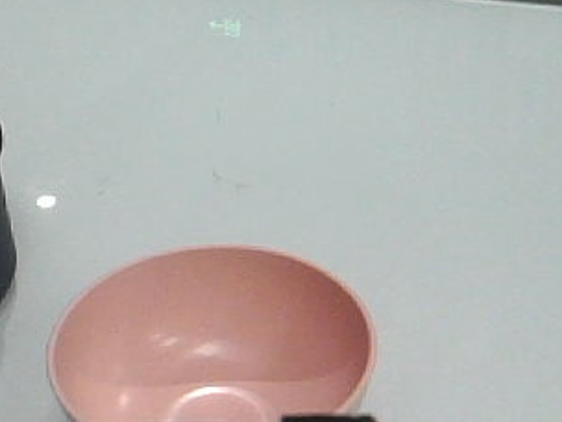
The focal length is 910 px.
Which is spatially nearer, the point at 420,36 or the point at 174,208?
the point at 174,208

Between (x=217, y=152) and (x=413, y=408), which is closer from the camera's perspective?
(x=413, y=408)

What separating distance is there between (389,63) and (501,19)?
0.494 feet

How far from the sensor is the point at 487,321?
478 mm

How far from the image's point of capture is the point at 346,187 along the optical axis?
59.5 centimetres

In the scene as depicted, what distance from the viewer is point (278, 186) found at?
596 mm

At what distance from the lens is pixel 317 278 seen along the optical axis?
41.8 centimetres

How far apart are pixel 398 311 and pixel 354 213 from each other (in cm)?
9.9

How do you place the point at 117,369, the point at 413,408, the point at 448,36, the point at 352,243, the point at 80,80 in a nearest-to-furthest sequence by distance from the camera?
the point at 117,369 < the point at 413,408 < the point at 352,243 < the point at 80,80 < the point at 448,36

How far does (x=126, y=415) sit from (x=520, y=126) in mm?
396

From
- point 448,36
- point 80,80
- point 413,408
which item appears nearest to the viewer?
point 413,408

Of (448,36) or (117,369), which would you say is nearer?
(117,369)

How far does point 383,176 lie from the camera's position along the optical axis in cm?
60.7

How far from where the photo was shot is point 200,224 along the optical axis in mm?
556

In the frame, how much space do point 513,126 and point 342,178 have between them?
0.483 ft

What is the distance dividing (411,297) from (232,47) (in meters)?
0.38

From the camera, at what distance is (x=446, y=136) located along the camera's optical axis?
65.9 cm

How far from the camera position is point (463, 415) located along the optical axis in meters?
0.42

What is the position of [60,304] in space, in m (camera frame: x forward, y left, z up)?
(0.485, 0.119, -0.050)

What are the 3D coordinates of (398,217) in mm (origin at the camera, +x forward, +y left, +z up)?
(565, -72, -4)

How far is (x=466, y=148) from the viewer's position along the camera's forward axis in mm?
643

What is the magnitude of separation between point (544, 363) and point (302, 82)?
35.5 centimetres

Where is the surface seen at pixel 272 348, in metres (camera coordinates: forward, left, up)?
(0.428, 0.004, -0.065)
